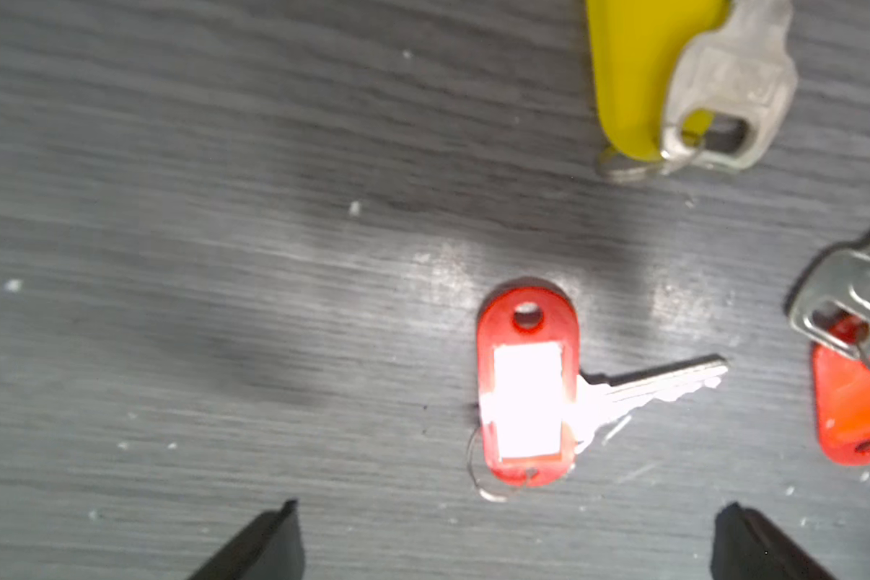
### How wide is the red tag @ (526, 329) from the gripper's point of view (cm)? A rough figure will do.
around 2 cm

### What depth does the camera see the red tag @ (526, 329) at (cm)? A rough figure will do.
around 10 cm

